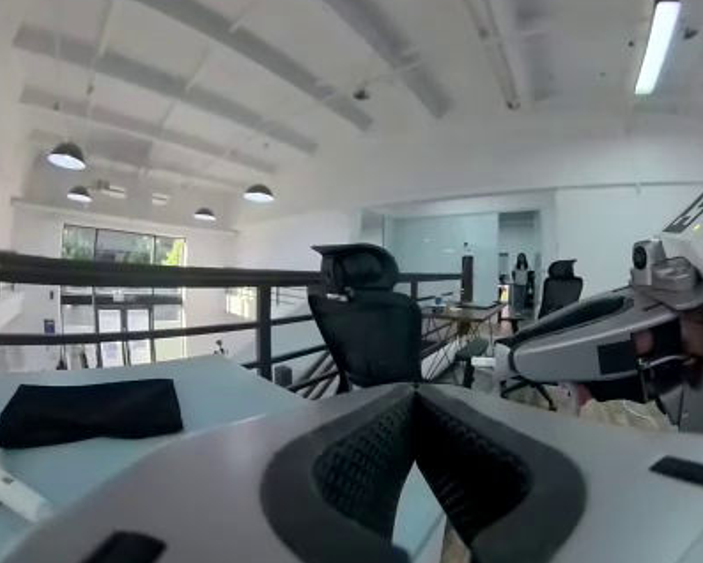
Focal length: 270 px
The actual distance between the surface at (454,119) and the surface at (362,108) is close to 5.1 feet.
Relative to the camera, the surface at (399,50) sits at a depth of 8.2 feet.
Between the surface at (340,215) and the surface at (454,119), the one more in the foreground is the surface at (454,119).
The surface at (333,160) appears at a camera distance of 16.3 feet.
